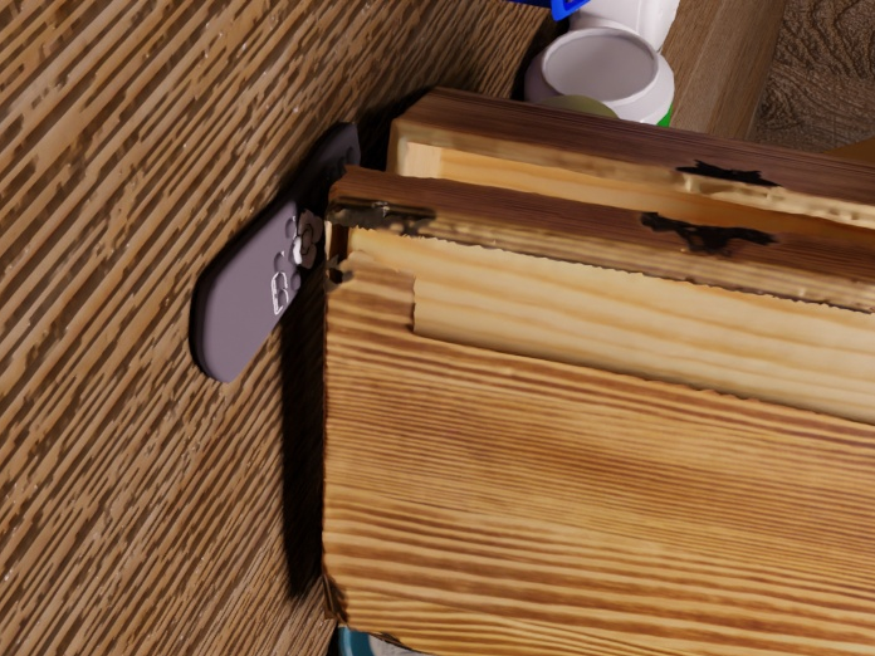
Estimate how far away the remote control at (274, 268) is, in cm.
42.3
